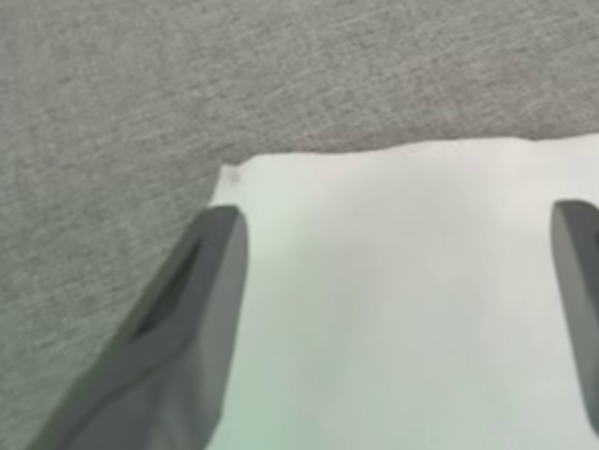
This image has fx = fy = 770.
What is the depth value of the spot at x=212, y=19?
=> approx. 18 centimetres
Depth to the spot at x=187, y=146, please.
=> approx. 17 centimetres
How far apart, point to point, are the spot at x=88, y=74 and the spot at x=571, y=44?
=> approx. 11 centimetres
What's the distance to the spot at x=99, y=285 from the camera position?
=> approx. 17 centimetres
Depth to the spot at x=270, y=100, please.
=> approx. 18 centimetres
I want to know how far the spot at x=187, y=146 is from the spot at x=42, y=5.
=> approx. 5 centimetres
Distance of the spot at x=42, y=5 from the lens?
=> approx. 19 centimetres
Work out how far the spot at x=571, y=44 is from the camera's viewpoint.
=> approx. 18 centimetres
